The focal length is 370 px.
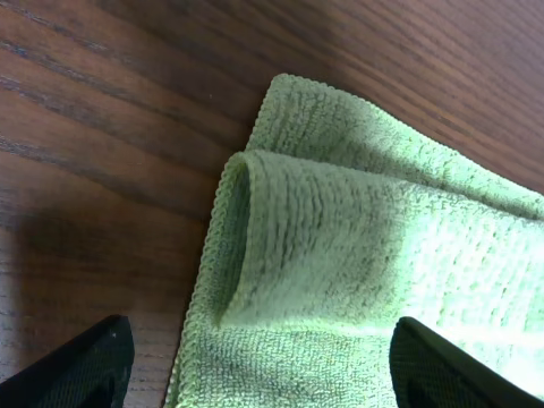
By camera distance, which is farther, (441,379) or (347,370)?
(347,370)

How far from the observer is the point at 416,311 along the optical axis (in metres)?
0.153

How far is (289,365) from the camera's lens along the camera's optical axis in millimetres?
131

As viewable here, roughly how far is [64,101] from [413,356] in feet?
0.359

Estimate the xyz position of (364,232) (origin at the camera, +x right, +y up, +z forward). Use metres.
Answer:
(0.032, -0.010, 0.128)

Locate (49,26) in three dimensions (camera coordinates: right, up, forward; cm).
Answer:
(-6.0, 4.8, 9.6)

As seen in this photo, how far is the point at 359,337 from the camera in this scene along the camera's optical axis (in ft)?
0.480

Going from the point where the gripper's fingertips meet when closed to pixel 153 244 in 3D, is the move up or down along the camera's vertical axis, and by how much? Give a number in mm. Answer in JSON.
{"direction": "up", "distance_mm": 21}

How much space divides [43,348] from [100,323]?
0.029 meters

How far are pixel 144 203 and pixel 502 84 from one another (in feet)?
0.618

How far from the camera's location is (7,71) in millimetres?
92

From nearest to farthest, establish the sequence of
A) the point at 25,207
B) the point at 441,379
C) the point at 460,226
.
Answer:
the point at 441,379
the point at 25,207
the point at 460,226

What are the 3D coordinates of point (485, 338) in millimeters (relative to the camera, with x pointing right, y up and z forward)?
(105, -66, 183)

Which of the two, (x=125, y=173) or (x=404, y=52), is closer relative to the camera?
(x=125, y=173)

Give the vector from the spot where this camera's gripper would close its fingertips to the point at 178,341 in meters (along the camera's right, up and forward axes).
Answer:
(-0.025, -0.010, 0.021)

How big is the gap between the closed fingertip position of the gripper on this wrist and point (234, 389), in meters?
0.040

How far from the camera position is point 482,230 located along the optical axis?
16.6cm

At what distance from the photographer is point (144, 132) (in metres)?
0.108

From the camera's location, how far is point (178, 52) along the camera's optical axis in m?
0.113

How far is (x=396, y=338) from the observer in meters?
0.094

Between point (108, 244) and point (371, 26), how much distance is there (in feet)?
0.422

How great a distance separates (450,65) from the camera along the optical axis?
0.568 ft

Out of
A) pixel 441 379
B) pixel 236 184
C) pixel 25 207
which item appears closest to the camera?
pixel 441 379

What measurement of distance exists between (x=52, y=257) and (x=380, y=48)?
0.141 meters

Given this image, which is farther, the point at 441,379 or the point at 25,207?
the point at 25,207

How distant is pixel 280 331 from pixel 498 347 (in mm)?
131

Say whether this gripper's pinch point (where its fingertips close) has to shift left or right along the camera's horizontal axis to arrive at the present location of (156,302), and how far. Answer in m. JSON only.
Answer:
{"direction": "left", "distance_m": 0.031}
